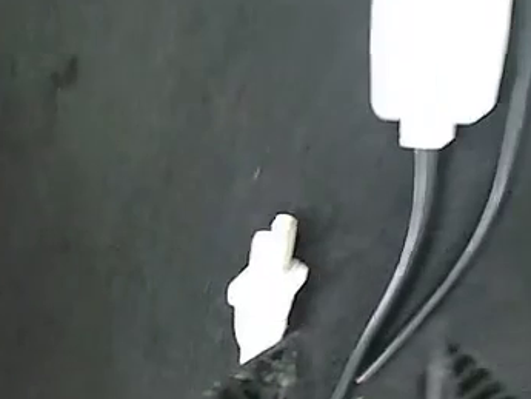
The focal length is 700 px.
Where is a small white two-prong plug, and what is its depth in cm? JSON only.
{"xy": [268, 293], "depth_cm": 19.1}
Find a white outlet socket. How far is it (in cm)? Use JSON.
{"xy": [444, 14], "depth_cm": 16.0}
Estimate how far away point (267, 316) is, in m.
0.195
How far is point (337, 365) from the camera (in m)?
0.206
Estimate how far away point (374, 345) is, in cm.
20.4
